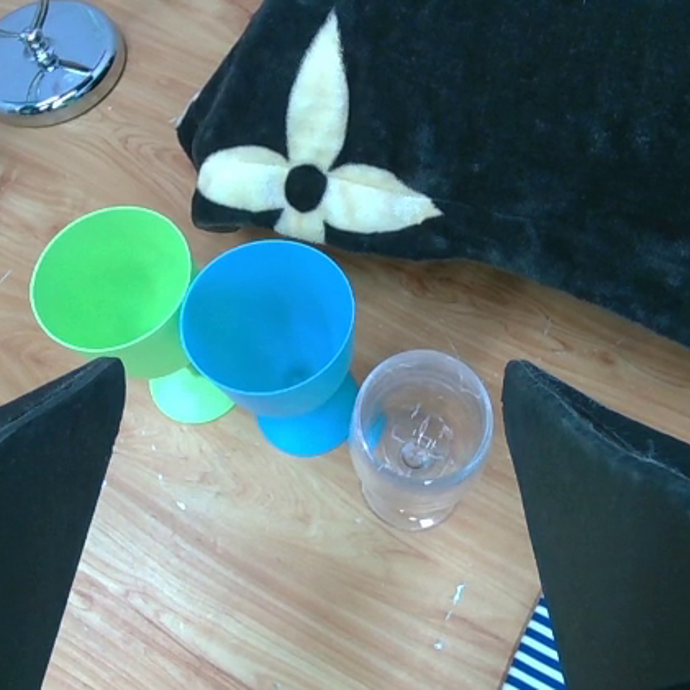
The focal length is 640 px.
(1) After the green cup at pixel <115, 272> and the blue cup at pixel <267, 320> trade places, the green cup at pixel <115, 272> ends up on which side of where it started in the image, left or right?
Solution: Right.
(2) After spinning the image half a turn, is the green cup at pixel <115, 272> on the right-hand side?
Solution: Yes.
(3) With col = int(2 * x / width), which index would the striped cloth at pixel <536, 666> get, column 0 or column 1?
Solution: Column 1.
